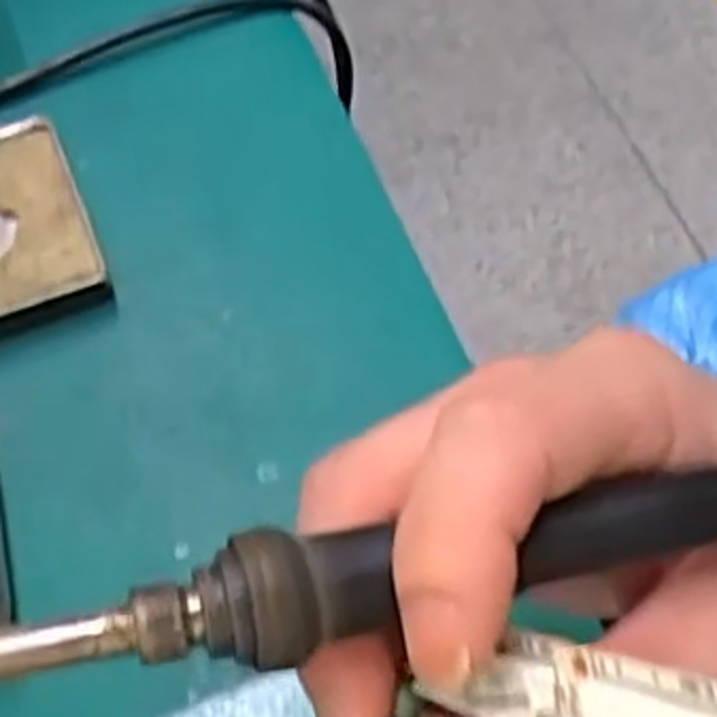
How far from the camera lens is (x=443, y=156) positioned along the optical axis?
1.28 m

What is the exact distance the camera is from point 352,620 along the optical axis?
200 mm

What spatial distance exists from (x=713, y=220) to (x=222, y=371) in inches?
37.80

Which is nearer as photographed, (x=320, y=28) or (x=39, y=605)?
(x=39, y=605)

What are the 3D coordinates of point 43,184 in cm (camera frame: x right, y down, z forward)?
(-10.2, -5.6, 38.5)

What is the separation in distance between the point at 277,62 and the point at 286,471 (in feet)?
0.53

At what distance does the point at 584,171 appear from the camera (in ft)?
4.21

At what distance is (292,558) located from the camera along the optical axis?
20.1cm

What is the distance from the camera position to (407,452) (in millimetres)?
226

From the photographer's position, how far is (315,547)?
20.4 centimetres

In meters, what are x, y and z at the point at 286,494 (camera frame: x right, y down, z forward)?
(-0.021, 0.039, 0.356)

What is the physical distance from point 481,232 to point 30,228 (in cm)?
91.1

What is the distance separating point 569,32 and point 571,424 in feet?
3.96

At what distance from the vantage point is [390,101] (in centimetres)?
130.0

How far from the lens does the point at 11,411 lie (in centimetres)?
35.7

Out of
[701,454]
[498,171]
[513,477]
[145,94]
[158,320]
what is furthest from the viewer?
[498,171]

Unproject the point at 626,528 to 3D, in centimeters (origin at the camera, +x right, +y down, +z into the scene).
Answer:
(4.4, 2.8, 21.3)

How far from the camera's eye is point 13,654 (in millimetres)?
192

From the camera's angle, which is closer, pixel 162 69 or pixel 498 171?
pixel 162 69

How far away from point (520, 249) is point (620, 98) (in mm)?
194

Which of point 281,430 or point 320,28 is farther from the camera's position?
point 320,28

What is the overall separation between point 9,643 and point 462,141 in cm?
113.6

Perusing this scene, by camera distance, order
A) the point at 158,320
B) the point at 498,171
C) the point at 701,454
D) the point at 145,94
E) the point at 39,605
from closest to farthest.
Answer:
the point at 701,454, the point at 39,605, the point at 158,320, the point at 145,94, the point at 498,171
